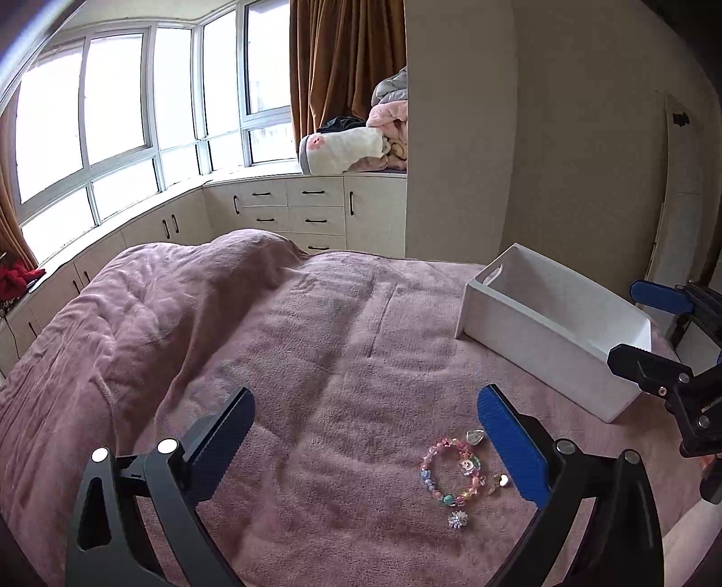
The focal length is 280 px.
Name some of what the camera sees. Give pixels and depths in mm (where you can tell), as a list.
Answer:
- white open box (542, 334): 290 mm
- pastel bead bracelet (451, 470)
- clear heart charm (476, 437)
- pink blanket (316, 339): 398 mm

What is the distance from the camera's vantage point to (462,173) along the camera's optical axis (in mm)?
844

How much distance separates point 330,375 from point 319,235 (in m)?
1.315

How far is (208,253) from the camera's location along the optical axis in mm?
518

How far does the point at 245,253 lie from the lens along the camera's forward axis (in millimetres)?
519

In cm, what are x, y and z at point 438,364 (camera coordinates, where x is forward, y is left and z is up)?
(36.5, -10.2, -7.2)

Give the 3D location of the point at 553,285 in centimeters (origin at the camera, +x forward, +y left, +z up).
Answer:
(39.0, -32.3, 4.5)

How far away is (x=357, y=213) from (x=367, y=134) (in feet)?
1.406

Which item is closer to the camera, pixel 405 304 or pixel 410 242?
pixel 405 304

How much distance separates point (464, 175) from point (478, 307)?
713 millimetres

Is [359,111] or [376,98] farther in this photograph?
[359,111]

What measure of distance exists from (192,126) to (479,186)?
2586 mm

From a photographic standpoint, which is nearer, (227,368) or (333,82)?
(227,368)

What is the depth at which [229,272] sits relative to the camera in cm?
47.3

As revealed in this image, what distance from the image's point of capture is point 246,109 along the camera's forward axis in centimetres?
166.5

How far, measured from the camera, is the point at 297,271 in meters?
0.543

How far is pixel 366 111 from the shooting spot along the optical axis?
4.564 ft

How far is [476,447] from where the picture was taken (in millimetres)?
271
